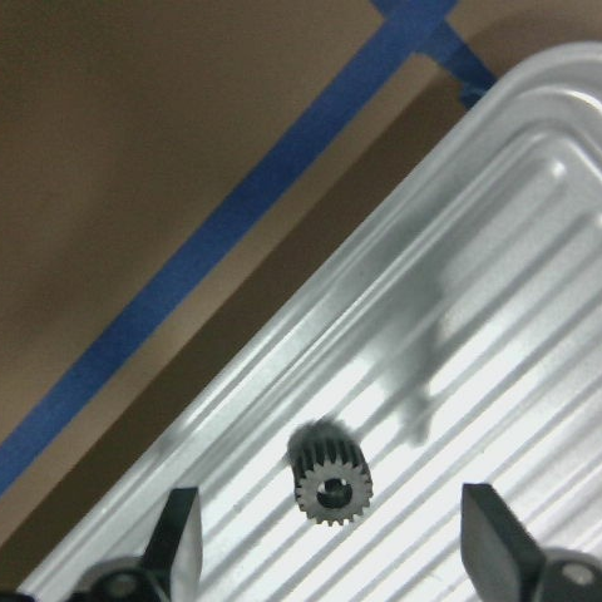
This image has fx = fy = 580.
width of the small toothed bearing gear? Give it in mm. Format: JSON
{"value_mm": 19}
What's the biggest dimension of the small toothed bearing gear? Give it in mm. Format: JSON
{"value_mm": 27}
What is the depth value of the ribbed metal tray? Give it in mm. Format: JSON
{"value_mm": 160}
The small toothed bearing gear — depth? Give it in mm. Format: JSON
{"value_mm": 154}
